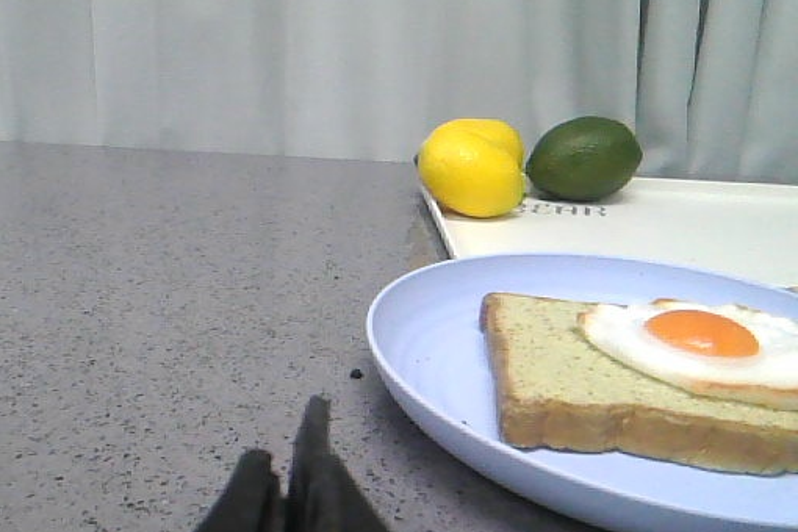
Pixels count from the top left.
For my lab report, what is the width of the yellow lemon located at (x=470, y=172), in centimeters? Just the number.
5.3
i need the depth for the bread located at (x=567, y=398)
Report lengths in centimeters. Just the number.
27.7
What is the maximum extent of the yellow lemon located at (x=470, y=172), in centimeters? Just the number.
8.1
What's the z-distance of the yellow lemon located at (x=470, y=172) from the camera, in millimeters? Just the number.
543
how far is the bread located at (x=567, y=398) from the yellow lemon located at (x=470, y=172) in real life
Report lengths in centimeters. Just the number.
30.0
